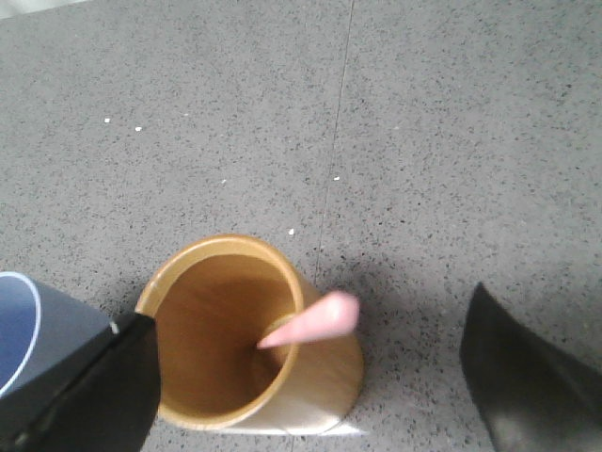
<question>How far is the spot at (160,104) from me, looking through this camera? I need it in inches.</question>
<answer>Around 18.6 inches</answer>
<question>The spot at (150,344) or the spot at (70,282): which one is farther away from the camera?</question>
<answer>The spot at (70,282)</answer>
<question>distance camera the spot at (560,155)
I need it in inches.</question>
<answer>Around 12.5 inches</answer>
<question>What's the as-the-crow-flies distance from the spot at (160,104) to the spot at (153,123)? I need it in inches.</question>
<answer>Around 0.9 inches</answer>
